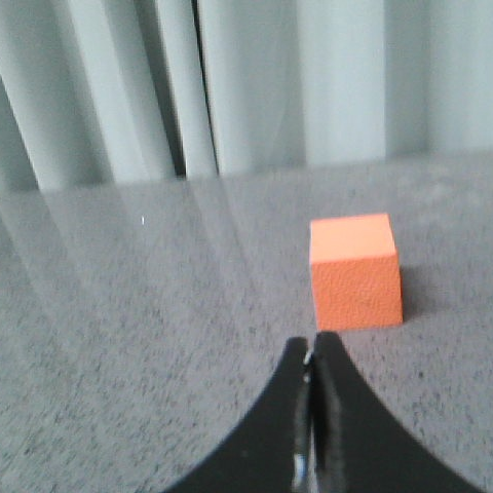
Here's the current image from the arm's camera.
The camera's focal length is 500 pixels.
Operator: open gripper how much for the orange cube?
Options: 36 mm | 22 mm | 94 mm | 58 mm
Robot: 58 mm
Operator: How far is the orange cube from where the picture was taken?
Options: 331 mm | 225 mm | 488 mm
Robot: 331 mm
